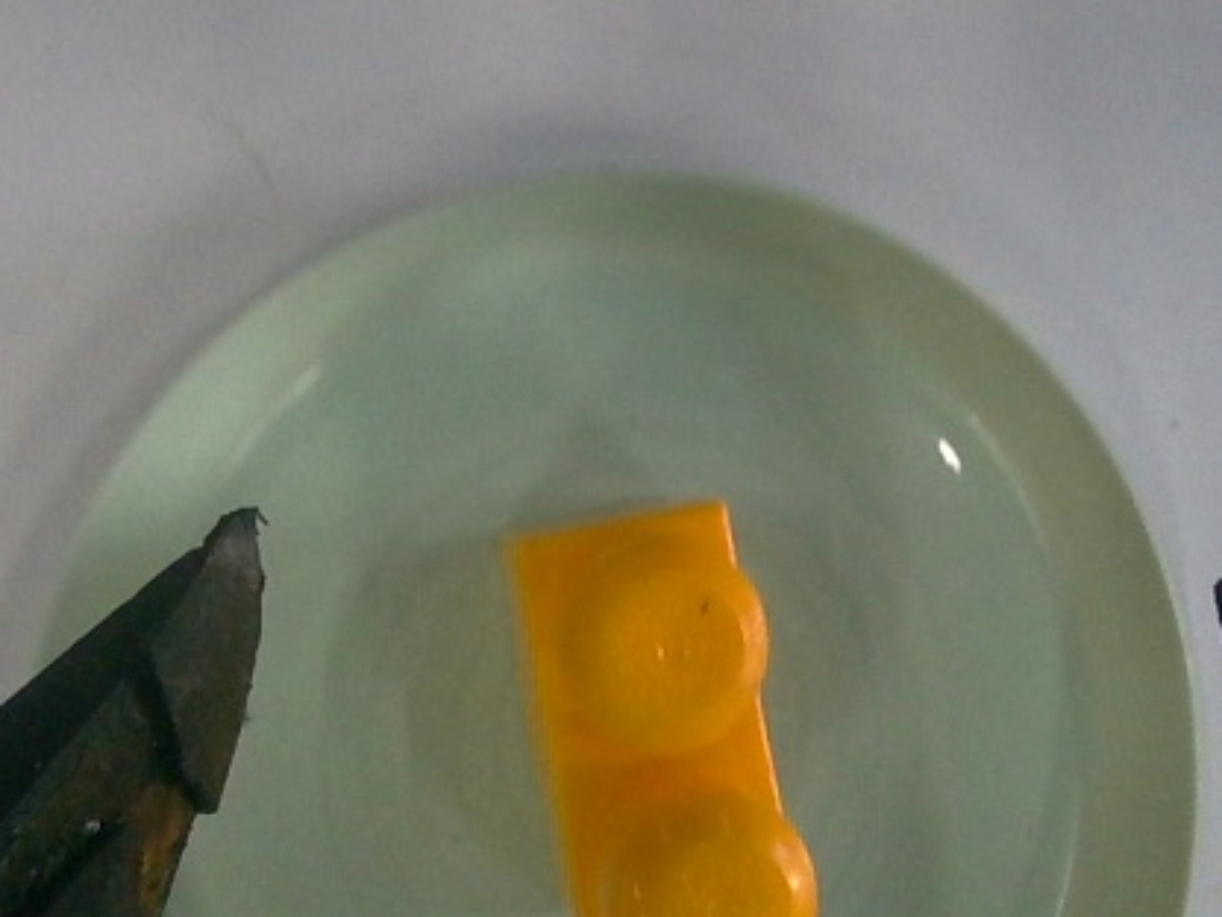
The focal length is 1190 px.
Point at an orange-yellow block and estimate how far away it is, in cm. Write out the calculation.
Pixel: (641, 609)
Endpoints: (549, 786), (768, 745)
Size in pixels = sqrt((768 - 549)^2 + (786 - 745)^2) = 223 px
Physical size ≈ 2.9 cm
Distance from the camera = focal length * physical size / size in pixels = 1190 * 2.9 / 223 = 15.5 cm
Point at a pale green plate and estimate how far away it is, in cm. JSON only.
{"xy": [530, 357], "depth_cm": 19.9}
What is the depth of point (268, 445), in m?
0.186
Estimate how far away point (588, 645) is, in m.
0.147
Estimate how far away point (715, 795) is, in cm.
14.8
